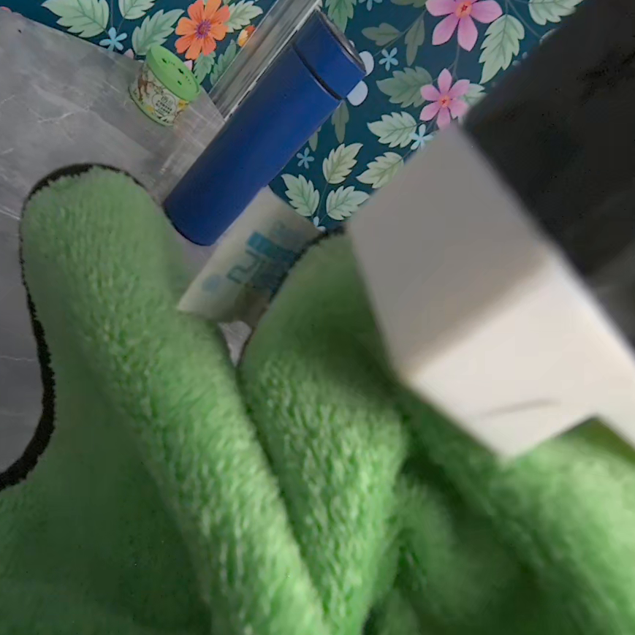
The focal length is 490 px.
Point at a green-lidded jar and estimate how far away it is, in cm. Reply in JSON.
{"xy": [164, 88], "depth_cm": 55.4}
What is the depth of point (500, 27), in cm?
60.8
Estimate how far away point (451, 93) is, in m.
0.65
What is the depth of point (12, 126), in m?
0.40
